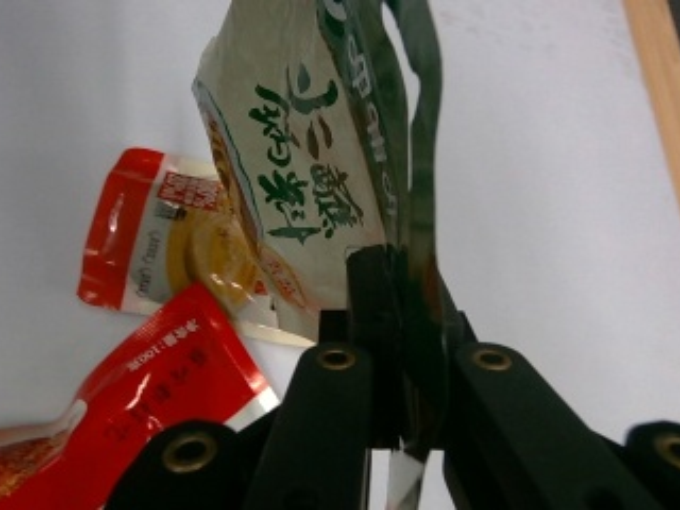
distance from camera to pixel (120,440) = 20.5 centimeters
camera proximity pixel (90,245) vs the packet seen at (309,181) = The packet seen at (309,181)
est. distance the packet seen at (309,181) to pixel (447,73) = 26.6 centimeters
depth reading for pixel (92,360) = 23.1 centimeters
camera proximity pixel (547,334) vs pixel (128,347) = Pixel (128,347)
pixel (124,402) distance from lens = 20.9 centimeters
